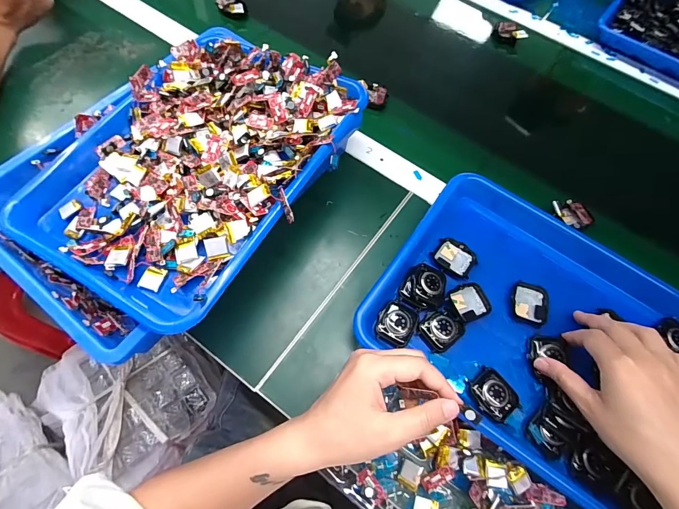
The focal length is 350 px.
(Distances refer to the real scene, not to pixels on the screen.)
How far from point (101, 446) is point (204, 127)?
0.747 meters

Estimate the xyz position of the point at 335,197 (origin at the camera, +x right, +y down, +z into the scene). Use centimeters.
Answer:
(-0.5, -7.2, 44.0)

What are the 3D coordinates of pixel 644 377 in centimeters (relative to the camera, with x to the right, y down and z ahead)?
(23.4, 9.4, 26.8)

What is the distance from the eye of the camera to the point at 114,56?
0.519m

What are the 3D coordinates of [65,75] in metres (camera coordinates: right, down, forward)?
(-0.396, -0.259, 0.505)

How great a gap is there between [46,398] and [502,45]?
1.197 m

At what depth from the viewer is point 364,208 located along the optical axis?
1.431 ft

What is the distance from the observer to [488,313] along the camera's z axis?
0.367 meters

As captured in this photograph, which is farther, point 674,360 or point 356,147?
point 356,147

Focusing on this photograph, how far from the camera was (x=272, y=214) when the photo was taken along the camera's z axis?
314 millimetres

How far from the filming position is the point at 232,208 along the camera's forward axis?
0.322m

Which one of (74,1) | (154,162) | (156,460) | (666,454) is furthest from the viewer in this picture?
(156,460)

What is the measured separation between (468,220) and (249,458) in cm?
33.1

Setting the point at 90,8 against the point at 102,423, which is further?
the point at 102,423

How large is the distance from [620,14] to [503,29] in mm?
206

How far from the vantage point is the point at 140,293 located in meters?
0.308

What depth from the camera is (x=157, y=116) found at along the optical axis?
37.5 cm

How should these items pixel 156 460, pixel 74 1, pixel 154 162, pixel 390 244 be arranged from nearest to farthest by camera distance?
1. pixel 154 162
2. pixel 390 244
3. pixel 74 1
4. pixel 156 460

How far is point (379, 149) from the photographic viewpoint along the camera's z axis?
1.559 feet

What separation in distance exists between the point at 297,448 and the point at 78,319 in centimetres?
22.4

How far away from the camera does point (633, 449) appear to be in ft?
0.845

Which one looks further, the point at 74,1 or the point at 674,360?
the point at 74,1

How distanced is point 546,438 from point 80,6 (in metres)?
0.883
